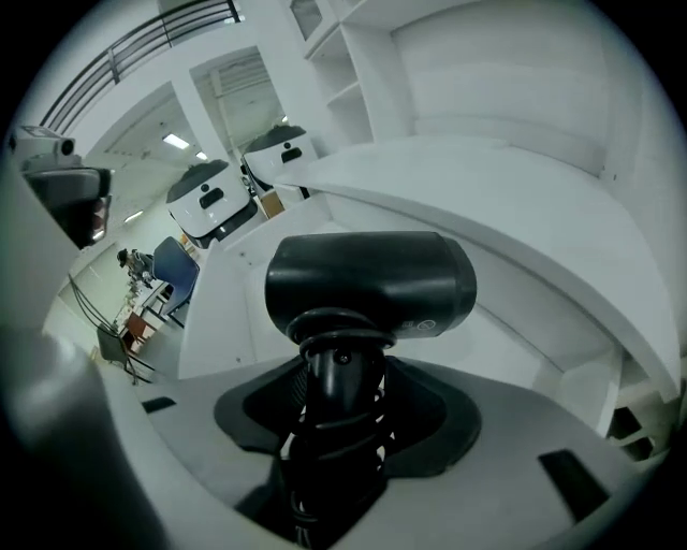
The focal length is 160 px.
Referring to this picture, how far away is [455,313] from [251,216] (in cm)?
128.3

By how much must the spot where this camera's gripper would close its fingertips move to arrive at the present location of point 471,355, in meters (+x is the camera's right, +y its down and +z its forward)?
(0.154, 0.040, 0.042)

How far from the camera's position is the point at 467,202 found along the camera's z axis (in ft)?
0.430

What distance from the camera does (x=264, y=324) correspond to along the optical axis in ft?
0.808

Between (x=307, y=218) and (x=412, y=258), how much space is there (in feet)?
1.200

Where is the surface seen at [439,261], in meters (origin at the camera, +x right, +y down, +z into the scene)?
(0.060, -0.008, 0.094)

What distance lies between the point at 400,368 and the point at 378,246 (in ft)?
0.235

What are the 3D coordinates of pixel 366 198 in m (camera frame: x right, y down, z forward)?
(0.030, -0.109, 0.216)

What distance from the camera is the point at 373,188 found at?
0.686 feet

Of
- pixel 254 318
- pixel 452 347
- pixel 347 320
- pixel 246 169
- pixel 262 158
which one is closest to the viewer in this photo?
pixel 347 320

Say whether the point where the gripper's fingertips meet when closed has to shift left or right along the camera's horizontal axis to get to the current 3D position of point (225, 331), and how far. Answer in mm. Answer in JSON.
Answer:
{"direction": "left", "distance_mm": 156}

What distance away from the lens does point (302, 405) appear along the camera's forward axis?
0.084m

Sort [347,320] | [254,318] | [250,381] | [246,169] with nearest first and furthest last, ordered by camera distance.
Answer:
[250,381] < [347,320] < [254,318] < [246,169]

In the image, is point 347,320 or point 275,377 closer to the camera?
point 275,377

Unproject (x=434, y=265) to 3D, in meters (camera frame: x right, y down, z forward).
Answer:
(0.055, -0.006, 0.093)

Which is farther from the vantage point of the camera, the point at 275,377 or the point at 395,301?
the point at 395,301

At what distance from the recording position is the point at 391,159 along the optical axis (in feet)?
1.038

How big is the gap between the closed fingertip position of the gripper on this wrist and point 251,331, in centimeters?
20.9

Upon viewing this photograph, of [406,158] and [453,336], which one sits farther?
[406,158]

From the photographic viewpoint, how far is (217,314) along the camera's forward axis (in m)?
0.189

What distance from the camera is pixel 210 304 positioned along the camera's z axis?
0.187m

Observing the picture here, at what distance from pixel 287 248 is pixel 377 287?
0.200 feet

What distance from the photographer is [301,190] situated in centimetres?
39.2

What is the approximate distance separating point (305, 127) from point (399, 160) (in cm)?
155.1

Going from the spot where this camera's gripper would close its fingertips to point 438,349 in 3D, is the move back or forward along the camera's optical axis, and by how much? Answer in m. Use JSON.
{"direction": "forward", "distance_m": 0.059}

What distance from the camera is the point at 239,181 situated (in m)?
0.965

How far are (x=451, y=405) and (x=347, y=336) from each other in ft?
0.191
